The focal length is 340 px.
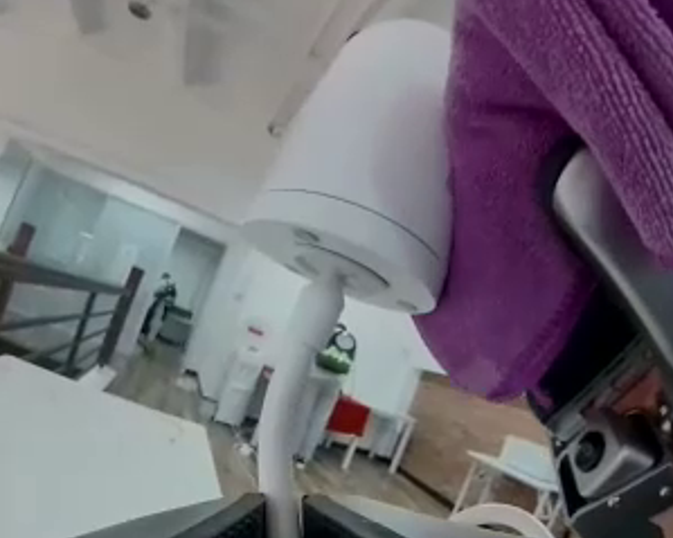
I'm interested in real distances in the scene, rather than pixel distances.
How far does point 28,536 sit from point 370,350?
4491 mm

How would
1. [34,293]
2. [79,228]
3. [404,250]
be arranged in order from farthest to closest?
[79,228] → [34,293] → [404,250]

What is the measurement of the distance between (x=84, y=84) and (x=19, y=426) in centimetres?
464.9

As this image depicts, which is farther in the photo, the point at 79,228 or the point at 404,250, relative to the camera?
the point at 79,228

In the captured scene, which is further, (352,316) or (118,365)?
(352,316)

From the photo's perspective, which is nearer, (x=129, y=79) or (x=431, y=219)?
(x=431, y=219)

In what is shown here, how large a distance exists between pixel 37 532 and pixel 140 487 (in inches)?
8.05

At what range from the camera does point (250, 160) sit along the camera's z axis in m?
4.20

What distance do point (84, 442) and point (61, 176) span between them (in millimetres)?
5841

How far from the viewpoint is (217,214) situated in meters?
3.97

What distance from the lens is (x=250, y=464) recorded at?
98.44 inches

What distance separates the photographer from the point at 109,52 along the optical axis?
3465mm

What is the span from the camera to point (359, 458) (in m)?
3.88

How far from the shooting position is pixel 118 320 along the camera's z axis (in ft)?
10.80

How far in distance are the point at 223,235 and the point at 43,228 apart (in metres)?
2.96

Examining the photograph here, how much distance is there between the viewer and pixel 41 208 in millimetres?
4241

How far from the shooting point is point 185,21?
2.81 metres

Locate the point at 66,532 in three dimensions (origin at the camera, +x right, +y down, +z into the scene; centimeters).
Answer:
(-31.7, 30.7, 24.9)

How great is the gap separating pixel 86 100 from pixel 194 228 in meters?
2.47

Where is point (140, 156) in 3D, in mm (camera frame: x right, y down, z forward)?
(-2278, -1432, 3647)

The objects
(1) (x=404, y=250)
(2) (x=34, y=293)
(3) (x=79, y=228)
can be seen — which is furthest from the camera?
(3) (x=79, y=228)

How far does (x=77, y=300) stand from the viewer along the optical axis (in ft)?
11.66

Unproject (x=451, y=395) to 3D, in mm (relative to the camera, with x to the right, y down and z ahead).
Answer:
(1427, 1483, 3903)
